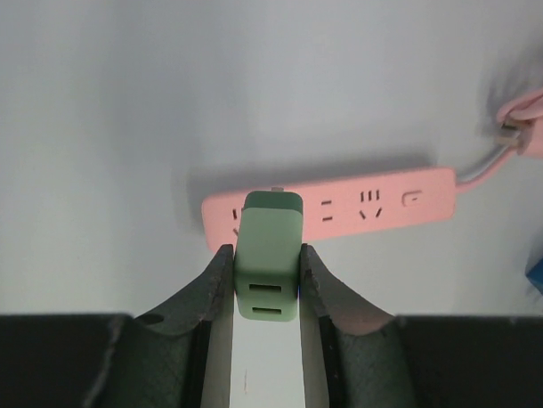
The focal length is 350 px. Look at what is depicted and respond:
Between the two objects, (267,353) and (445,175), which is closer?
(445,175)

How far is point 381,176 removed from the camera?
0.266 meters

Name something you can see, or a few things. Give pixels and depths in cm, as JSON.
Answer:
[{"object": "pink power strip", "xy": [340, 205], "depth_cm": 26.5}, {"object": "green plug", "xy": [268, 255], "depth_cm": 12.6}]

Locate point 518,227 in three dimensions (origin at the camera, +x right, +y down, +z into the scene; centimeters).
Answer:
(23.4, 2.2, 32.5)

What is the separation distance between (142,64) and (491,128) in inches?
11.45

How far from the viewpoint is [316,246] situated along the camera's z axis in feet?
0.975

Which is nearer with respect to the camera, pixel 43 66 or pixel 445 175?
pixel 43 66

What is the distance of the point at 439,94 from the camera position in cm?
28.8

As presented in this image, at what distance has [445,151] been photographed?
29.8 cm

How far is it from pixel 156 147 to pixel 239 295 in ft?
0.559

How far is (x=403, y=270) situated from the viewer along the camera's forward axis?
31.5 centimetres

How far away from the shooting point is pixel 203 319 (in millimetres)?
72

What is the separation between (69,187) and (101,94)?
0.237ft

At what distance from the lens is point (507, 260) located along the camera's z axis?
331 mm

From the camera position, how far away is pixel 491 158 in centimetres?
30.6

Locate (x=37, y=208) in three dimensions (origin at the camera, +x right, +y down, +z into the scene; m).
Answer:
(-0.174, 0.004, 0.257)

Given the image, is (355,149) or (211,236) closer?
(211,236)

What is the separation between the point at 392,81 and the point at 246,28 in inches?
4.80
